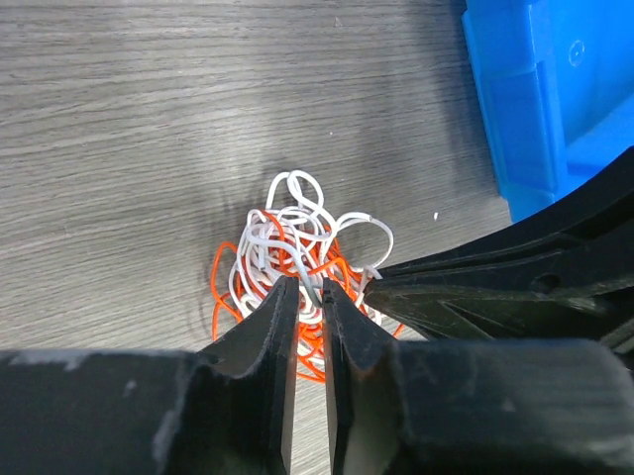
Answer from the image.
the point at (240, 218) range from camera = 191 mm
the point at (461, 67) range from camera = 229 mm
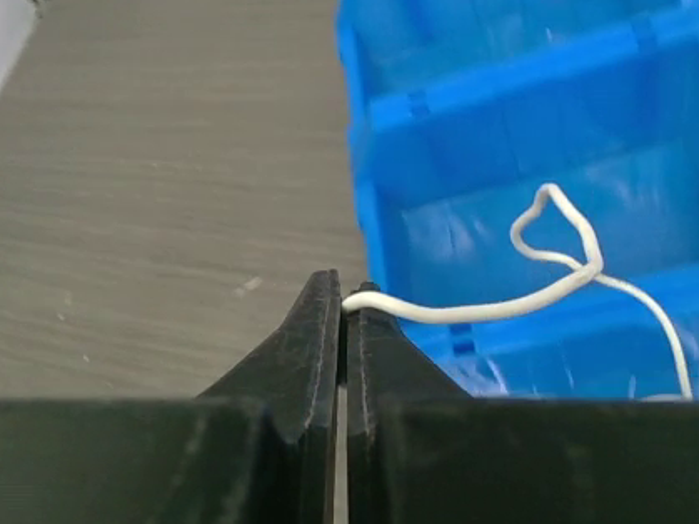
the point at (561, 157) range from camera = 447 mm
the point at (474, 109) range from camera = 393 mm
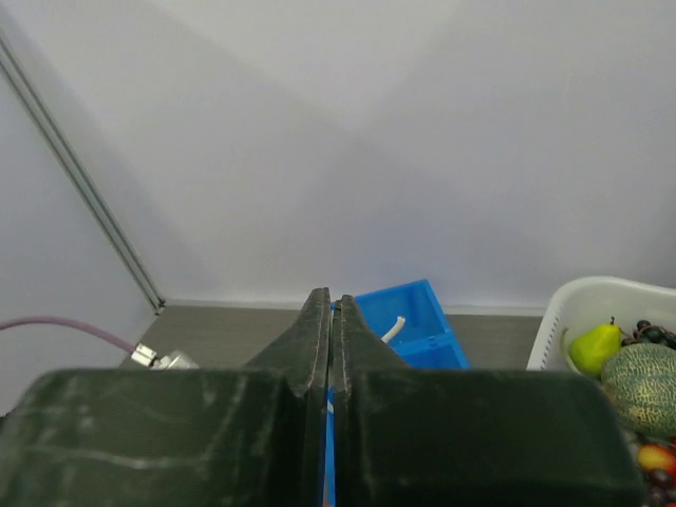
the point at (99, 188) range from camera = 920 mm
the point at (642, 247) range from camera = 694 mm
